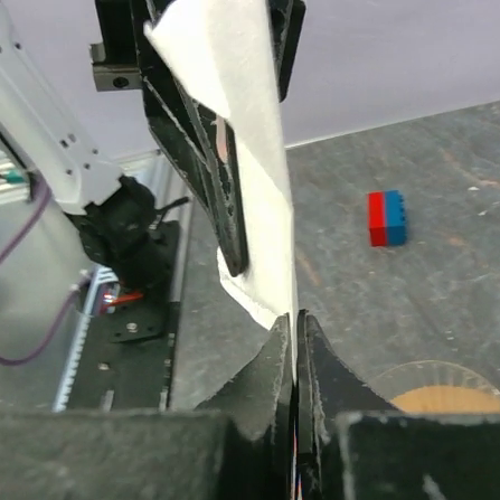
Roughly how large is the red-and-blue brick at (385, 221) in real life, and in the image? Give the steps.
Actual size ≈ 6.7 cm
Edge pixels: (383, 192), (388, 245)
Apparent size = √((388 − 383)² + (245 − 192)²) = 53 px
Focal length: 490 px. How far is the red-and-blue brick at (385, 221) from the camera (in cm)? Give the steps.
Distance = focal length × actual size ÷ apparent size = 490 × 6.7 ÷ 53 = 61.9 cm
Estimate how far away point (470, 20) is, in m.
0.718
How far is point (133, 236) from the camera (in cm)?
52.9
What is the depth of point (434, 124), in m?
0.725
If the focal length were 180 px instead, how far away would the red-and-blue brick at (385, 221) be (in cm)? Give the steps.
Distance = focal length × actual size ÷ apparent size = 180 × 6.7 ÷ 53 = 22.8 cm
